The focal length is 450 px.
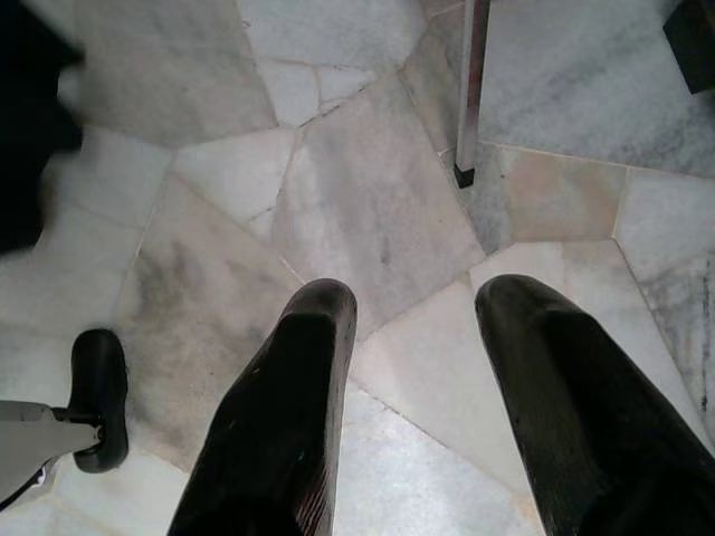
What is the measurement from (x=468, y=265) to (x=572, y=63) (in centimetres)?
35.7

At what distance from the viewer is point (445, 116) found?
0.695 metres

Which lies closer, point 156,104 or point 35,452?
point 35,452

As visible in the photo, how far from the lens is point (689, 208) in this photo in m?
0.694

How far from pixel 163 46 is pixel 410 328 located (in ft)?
1.880

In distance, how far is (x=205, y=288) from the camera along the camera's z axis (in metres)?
0.665

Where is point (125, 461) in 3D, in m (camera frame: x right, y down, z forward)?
(-0.330, 0.285, 0.643)

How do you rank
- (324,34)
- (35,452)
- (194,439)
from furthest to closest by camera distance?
1. (324,34)
2. (194,439)
3. (35,452)

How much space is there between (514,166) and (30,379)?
776 mm

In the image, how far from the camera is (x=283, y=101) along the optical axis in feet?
2.277

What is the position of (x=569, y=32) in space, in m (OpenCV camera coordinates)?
(0.330, -0.356, 0.704)

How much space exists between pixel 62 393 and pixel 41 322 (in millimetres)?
107

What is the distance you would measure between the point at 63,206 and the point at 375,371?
52.4cm

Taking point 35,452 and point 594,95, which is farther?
point 594,95

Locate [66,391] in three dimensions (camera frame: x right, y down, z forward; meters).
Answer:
(-0.418, 0.186, 0.649)

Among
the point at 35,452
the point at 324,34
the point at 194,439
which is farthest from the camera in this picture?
the point at 324,34

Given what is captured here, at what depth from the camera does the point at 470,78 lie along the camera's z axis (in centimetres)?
53.6

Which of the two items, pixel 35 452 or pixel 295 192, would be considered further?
pixel 295 192

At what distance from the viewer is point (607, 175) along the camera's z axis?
694 mm

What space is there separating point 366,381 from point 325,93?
17.30 inches

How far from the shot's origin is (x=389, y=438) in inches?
25.82

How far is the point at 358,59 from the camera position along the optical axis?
0.699 meters

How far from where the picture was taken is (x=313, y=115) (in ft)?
2.274
